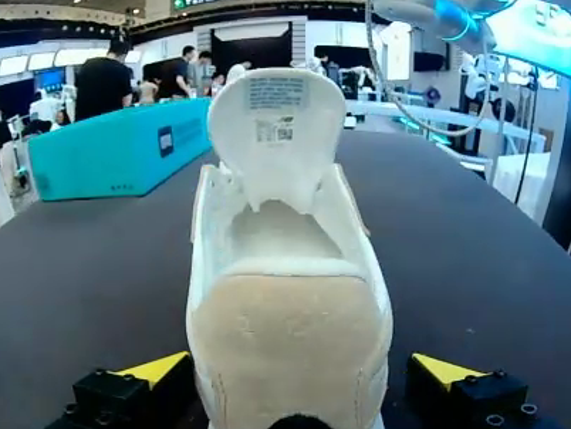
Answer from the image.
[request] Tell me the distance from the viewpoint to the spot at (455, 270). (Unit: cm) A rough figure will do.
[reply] 26 cm, roughly.
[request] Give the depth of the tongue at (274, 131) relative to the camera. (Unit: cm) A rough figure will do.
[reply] Approximately 17 cm.
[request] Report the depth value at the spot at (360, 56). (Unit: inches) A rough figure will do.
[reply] About 242 in from the camera.
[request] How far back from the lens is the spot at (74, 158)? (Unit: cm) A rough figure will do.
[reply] Looks like 45 cm.
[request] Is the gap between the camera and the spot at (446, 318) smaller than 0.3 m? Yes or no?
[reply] Yes.
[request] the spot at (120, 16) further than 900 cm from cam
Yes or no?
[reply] No.
